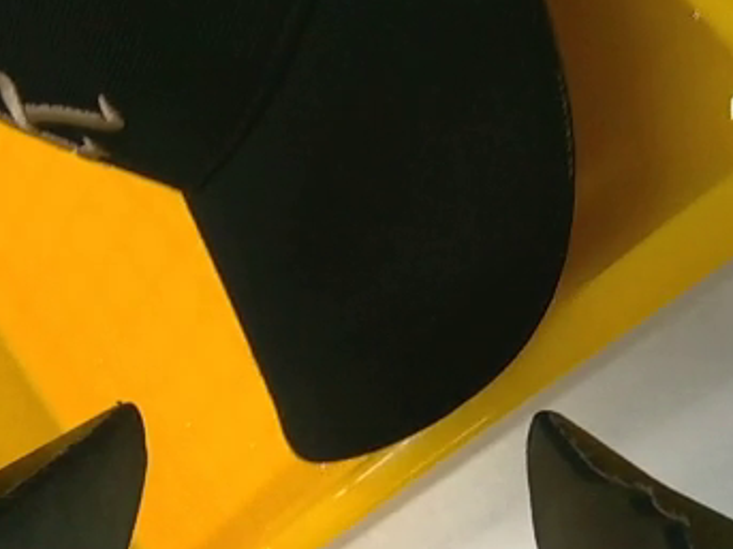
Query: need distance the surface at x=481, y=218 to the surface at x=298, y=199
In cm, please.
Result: 4
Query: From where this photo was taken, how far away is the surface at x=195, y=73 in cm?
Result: 17
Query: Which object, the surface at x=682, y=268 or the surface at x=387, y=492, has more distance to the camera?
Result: surface at x=387, y=492
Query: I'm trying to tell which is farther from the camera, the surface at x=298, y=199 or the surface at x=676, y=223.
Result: surface at x=298, y=199
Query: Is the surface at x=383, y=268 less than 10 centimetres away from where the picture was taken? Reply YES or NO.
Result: NO
